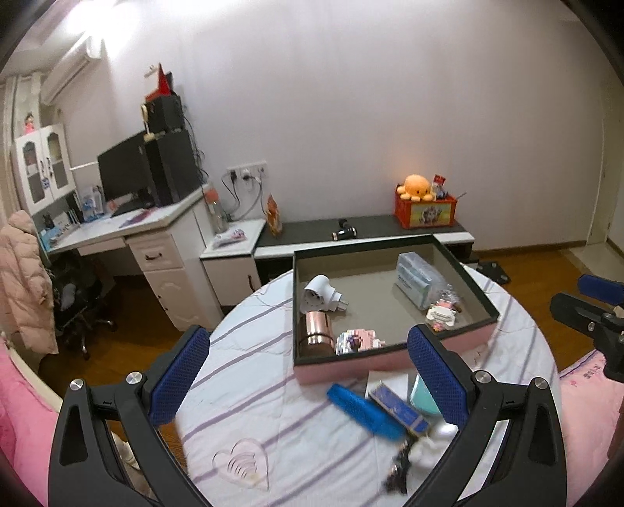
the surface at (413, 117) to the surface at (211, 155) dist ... 47.0 in.
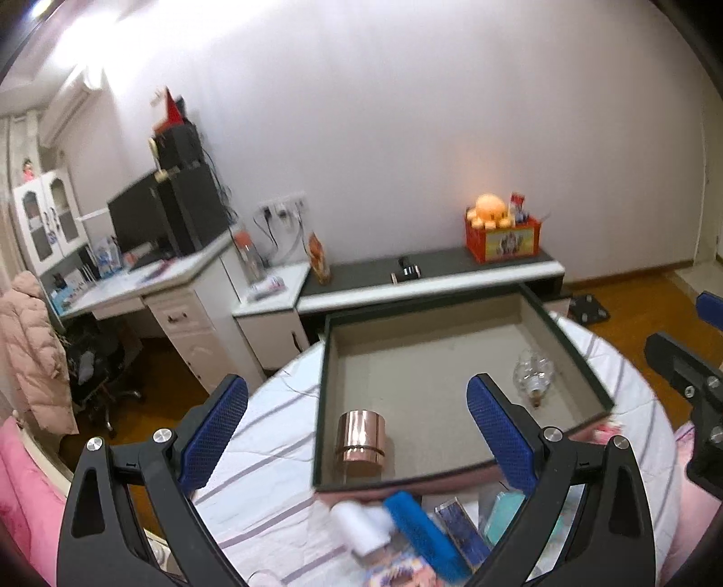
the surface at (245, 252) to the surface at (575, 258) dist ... 73.7 in.
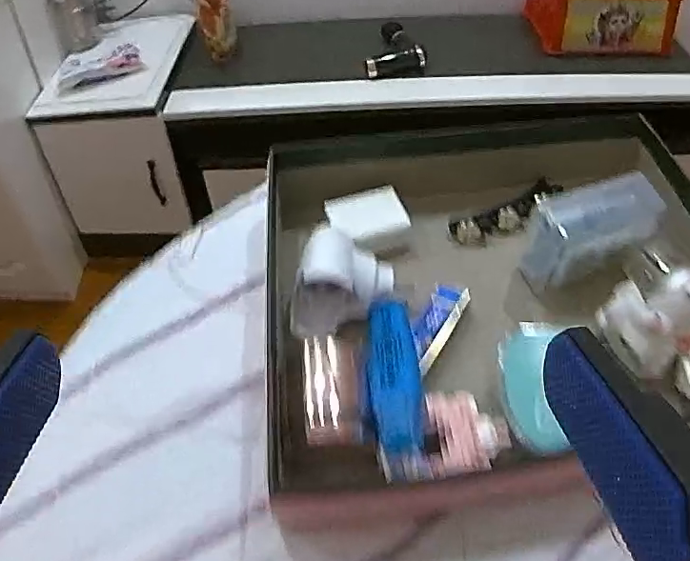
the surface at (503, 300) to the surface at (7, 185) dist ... 39.4 in.
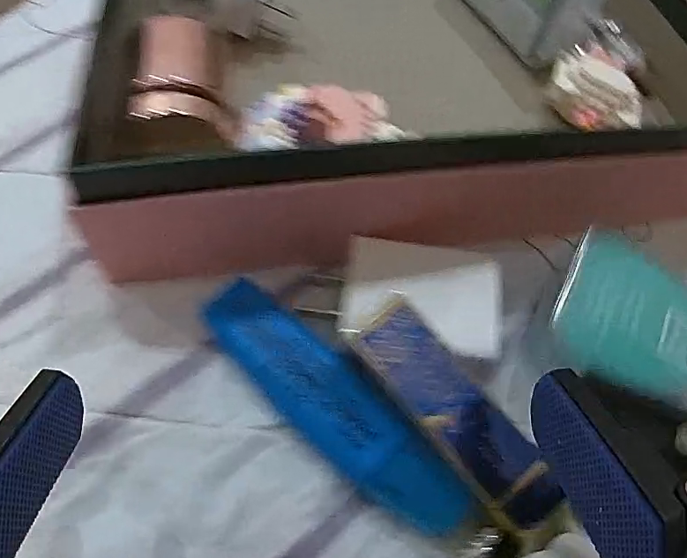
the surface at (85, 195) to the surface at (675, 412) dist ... 6.7 in.
